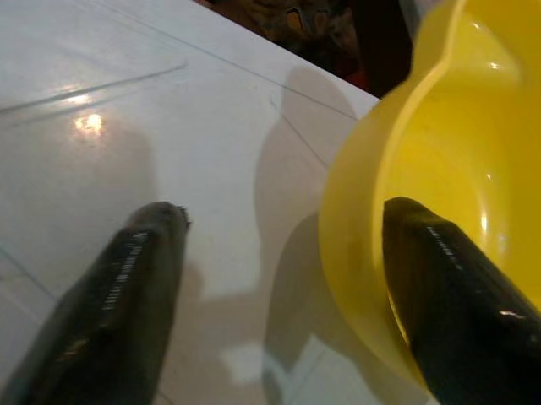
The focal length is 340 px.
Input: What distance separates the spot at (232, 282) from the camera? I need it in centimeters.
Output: about 10.5 cm
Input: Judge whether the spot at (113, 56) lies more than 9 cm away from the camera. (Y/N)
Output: Y
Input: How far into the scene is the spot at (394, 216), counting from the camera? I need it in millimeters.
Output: about 90 mm
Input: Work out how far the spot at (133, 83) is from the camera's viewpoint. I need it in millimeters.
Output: about 112 mm
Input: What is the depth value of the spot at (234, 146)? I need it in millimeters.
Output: about 125 mm
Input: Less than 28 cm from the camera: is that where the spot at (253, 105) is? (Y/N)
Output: Y
